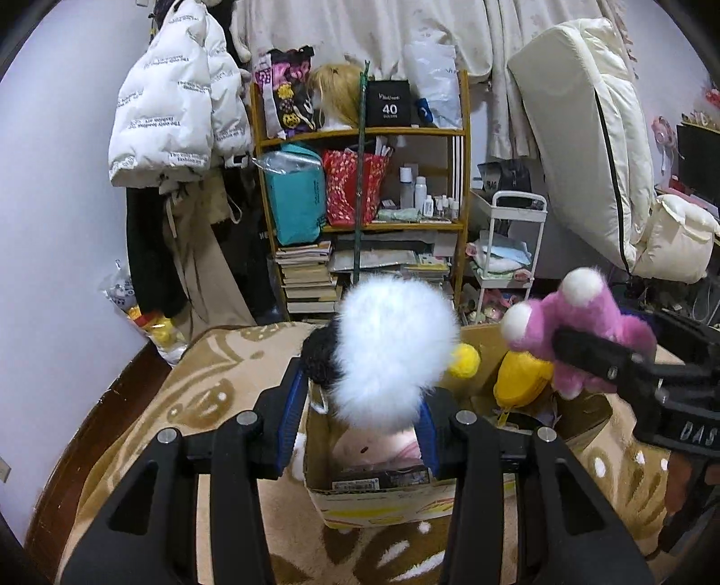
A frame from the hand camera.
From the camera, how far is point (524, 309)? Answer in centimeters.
about 11.8 cm
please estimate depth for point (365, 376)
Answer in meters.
about 0.084 m
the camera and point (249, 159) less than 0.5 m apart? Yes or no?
no
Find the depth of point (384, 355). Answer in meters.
about 0.088 m
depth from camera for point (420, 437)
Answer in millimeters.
about 82 mm
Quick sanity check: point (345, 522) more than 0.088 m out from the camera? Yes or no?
yes
